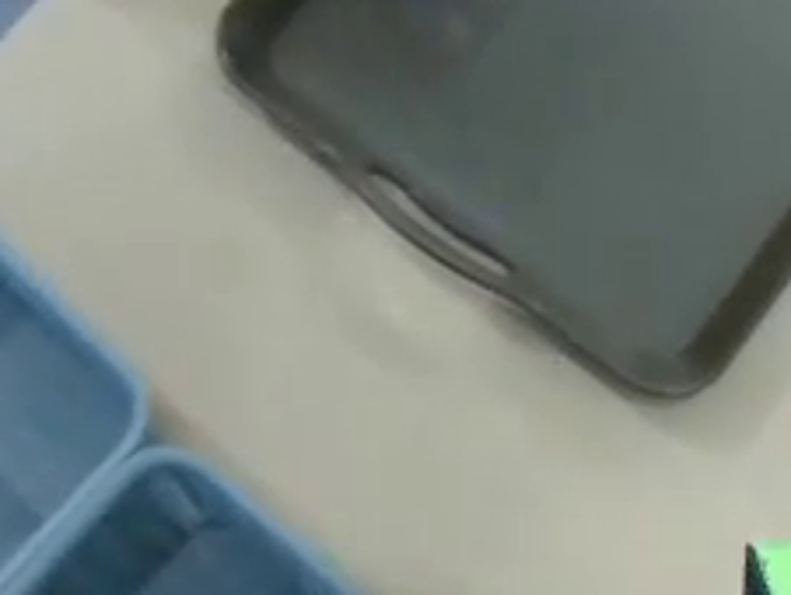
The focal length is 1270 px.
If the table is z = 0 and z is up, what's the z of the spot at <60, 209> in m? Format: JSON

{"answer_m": 0.000}

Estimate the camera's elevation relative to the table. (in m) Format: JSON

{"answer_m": 0.566}

